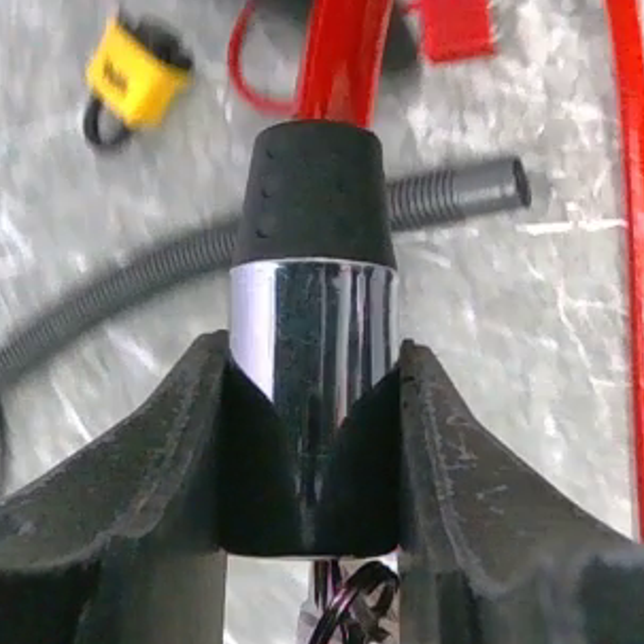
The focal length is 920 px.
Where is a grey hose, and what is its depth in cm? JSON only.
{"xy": [449, 194], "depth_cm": 39.6}
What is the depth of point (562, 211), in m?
0.395
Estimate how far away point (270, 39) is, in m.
0.454
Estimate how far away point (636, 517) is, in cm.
37.7
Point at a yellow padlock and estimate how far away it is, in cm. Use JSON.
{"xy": [137, 75], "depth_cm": 44.9}
